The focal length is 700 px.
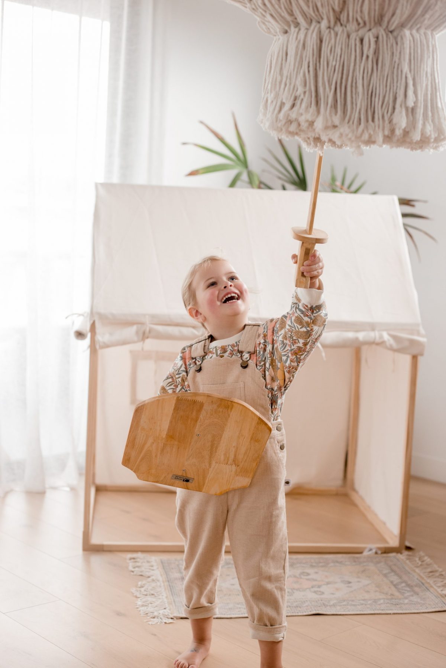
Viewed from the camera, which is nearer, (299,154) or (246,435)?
(246,435)

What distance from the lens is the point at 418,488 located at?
10.7ft

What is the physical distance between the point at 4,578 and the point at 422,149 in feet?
5.66

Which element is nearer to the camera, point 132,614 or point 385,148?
point 132,614

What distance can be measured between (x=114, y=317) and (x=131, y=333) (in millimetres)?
73

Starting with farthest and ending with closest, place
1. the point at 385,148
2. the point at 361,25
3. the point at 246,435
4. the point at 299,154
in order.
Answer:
the point at 385,148, the point at 299,154, the point at 246,435, the point at 361,25

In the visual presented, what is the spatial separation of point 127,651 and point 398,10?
1.51m

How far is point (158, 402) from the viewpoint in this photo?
1483 mm

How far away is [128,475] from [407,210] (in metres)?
1.88

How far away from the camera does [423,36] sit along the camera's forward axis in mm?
1076

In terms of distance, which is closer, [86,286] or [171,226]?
[171,226]

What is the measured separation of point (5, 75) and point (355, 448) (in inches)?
85.3

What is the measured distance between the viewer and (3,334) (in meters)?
2.99

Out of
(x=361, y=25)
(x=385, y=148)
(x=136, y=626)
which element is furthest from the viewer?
(x=385, y=148)

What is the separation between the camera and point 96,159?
314 cm

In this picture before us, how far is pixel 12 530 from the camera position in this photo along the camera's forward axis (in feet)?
8.27

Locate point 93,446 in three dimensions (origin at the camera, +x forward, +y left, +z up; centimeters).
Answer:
(237, 44, -38)

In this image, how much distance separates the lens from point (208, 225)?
2.53 metres

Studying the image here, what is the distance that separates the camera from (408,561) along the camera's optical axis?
2.36m

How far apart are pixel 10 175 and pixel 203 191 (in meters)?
0.89

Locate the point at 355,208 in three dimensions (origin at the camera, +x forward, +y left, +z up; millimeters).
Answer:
(2637, -502, 474)

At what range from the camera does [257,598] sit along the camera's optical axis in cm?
153

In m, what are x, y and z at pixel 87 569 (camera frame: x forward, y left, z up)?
(2.20, 0.43, -0.74)
